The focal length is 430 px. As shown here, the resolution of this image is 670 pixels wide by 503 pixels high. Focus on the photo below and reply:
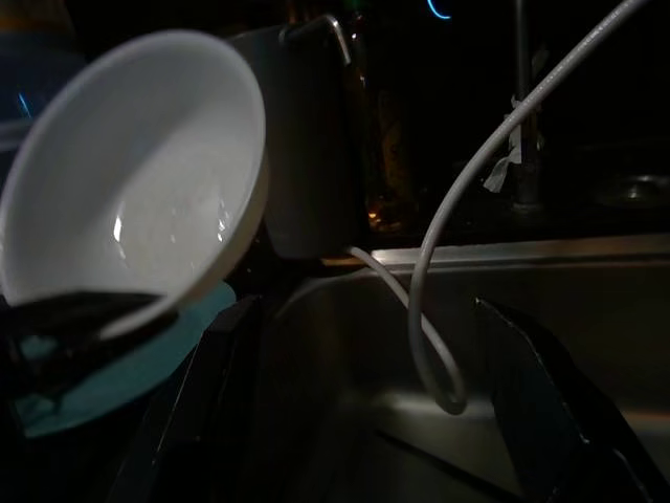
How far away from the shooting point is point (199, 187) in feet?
0.77

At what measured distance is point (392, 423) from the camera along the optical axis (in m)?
0.48

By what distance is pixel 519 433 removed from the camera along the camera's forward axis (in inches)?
3.20

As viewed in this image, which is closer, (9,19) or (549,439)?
(549,439)

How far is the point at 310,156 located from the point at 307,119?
3.6 centimetres

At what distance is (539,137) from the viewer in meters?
0.39

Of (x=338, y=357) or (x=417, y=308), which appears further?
(x=338, y=357)

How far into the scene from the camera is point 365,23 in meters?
0.43

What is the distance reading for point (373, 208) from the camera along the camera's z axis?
482 mm

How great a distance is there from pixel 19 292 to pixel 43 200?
54mm

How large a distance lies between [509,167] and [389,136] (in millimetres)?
126

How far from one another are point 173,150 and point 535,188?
0.35 m

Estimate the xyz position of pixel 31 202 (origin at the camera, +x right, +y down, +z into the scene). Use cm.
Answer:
(-16.9, -2.3, 23.1)

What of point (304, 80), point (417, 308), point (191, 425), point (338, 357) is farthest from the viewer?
point (338, 357)

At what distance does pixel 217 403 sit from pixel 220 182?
17.7 centimetres

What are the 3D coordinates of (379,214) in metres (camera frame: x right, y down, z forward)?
(0.049, -0.035, 0.483)

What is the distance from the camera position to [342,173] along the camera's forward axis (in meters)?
0.45

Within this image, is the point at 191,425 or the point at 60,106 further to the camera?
the point at 60,106

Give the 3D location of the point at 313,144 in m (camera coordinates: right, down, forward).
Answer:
(-0.023, -0.102, 0.424)

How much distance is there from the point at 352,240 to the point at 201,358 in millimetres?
407

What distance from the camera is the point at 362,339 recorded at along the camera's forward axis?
1.583ft

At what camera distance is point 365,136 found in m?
0.45

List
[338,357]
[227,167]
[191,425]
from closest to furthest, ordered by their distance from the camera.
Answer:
1. [191,425]
2. [227,167]
3. [338,357]
